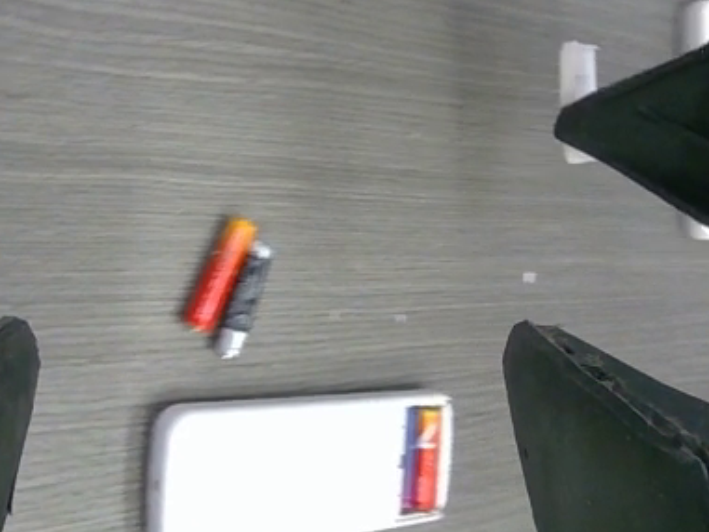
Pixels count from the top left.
How far away does the point at [408, 229] sit from the point where this was shot? Use inches. Number only.
=> 13.7
Can you estimate how far the point at [414, 302] is from the point at [133, 71]? Use inches. Number only.
=> 6.1
hey which is further back, the point at [64, 149] or the point at [414, 302]
=> point at [414, 302]
how far the point at [389, 380] from the point at [408, 229]
Use inches. Number only.
=> 2.5
